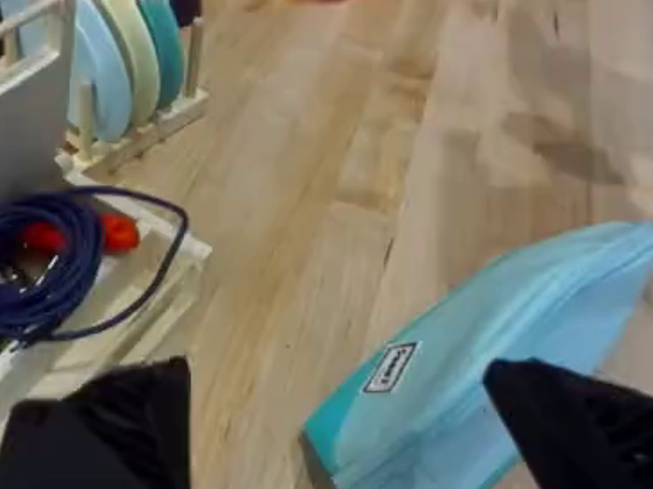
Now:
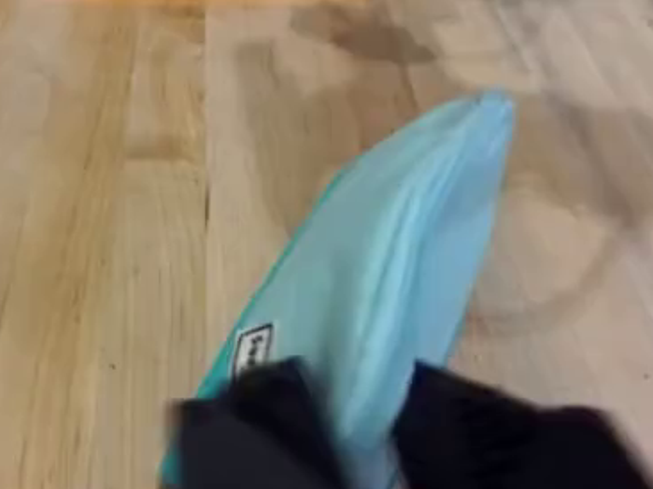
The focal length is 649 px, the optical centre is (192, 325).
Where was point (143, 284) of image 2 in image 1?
[324, 295]
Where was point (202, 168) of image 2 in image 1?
[392, 221]
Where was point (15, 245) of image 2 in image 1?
[237, 239]
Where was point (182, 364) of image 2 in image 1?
[340, 361]
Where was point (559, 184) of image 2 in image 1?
out of view
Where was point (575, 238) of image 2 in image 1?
out of view
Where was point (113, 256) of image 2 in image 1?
[307, 267]
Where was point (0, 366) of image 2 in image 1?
[209, 321]
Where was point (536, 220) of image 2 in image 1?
out of view
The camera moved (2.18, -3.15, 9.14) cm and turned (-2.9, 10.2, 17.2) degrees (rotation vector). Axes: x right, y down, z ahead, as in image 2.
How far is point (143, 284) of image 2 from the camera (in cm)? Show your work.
In image 1: (324, 295)
Lens distortion: small
Without the rotation = (324, 295) rotated by (2.9, -10.2, -17.2) degrees = (189, 243)
Disparity in x = 189 − 143 = 46 px
Pixels from centre = 189 − 192 = -3 px
Depth = (focal length × move right − pixels from centre × move ahead) / disparity = (649 × 2.18 − (-3) × 9.14) / 46 = (1414.82 − (-27.42)) / 46 = 1442.24 / 46 = 31.4 cm
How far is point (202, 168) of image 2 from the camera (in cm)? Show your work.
In image 1: (392, 221)
Lens distortion: small
Without the rotation = (392, 221) rotated by (2.9, -10.2, -17.2) degrees = (231, 155)
Disparity in x = 231 − 202 = 29 px
Pixels from centre = 231 − 192 = 39 px
Depth = (focal length × move right − pixels from centre × move ahead) / disparity = (649 × 2.18 − 39 × 9.14) / 29 = (1414.82 − 356.46) / 29 = 1058.36 / 29 = 36.5 cm
